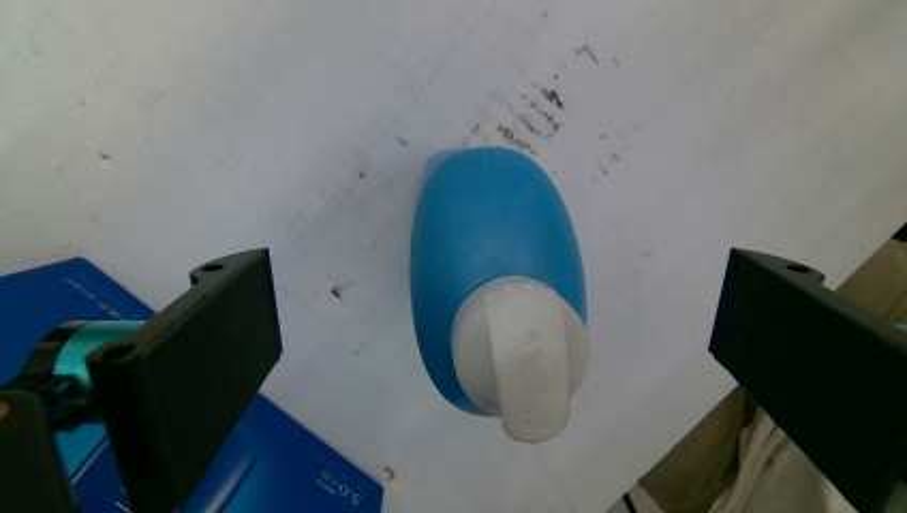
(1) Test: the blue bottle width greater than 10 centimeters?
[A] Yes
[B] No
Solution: B
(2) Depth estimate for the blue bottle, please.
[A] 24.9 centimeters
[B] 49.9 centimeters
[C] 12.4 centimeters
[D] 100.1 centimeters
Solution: C
